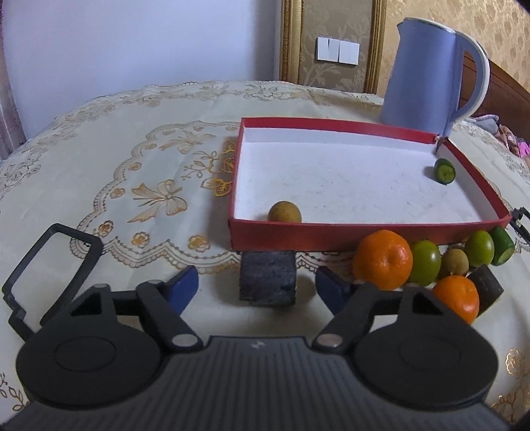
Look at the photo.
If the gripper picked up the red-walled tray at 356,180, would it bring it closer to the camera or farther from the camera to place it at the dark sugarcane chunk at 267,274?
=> closer
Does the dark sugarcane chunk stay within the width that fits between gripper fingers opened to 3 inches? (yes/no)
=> yes
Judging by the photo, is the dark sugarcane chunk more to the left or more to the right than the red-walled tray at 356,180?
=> left
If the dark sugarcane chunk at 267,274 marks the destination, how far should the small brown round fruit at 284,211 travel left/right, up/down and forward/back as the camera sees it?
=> 0.6 inches to the left, then 1.4 inches down, then 2.0 inches back
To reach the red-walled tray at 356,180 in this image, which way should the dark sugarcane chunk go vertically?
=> up
